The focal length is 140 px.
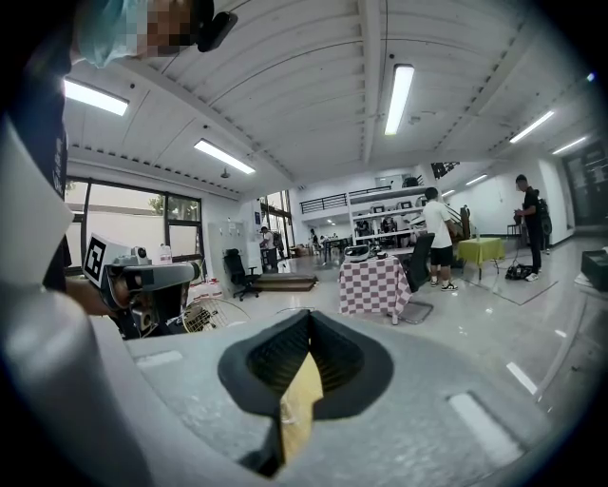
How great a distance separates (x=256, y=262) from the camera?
4225 millimetres

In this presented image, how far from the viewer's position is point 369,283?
1458 mm

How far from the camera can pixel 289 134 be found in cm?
216.3

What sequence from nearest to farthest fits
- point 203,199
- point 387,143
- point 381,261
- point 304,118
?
point 381,261 → point 304,118 → point 387,143 → point 203,199

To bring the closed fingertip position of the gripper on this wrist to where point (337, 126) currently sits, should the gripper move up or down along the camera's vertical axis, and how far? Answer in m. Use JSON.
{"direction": "up", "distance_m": 2.016}

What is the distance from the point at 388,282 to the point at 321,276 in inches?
95.97

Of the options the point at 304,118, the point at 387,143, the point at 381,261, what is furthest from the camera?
the point at 387,143

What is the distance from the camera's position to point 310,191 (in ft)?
21.881

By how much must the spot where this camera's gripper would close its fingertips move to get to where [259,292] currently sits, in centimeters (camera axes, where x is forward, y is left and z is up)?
(331.0, 119.9, -126.5)

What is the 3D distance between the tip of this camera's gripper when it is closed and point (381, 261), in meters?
1.520

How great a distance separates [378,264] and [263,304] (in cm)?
225.8

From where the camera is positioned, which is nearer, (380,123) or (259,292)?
(380,123)

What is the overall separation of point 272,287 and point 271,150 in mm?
3096

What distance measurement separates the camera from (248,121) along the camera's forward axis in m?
1.684

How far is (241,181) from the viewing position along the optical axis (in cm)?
355.7

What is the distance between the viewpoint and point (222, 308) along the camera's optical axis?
256.8 centimetres

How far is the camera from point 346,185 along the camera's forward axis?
615.1cm

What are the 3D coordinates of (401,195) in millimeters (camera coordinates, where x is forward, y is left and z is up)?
(2852, -2129, 1019)

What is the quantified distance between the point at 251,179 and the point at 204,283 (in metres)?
2.900

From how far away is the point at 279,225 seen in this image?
5972 millimetres

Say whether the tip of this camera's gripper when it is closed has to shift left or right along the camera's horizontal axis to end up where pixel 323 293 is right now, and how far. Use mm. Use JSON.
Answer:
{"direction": "right", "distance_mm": 332}

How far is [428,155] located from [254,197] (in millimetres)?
5039

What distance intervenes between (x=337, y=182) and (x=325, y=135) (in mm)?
4158

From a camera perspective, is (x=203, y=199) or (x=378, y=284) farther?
(x=203, y=199)

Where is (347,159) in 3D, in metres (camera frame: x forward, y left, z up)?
(3.200, -0.975, 1.992)

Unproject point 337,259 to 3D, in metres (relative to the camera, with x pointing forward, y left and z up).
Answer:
(5.182, -1.108, -0.692)
